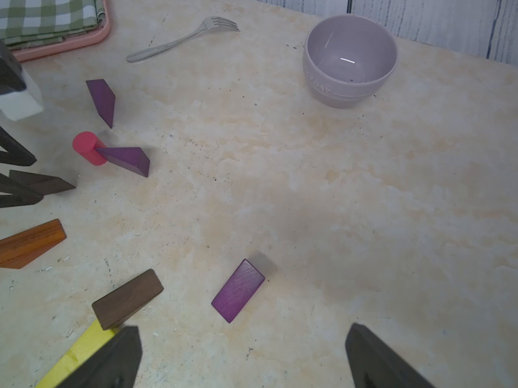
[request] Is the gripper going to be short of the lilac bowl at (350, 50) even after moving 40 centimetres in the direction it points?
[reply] no
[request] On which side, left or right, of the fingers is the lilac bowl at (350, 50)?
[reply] right
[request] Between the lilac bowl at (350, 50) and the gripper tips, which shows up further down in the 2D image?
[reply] the gripper tips
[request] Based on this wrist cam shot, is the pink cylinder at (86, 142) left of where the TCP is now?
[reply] yes
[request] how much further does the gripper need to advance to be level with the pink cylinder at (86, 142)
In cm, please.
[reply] 21.4 centimetres
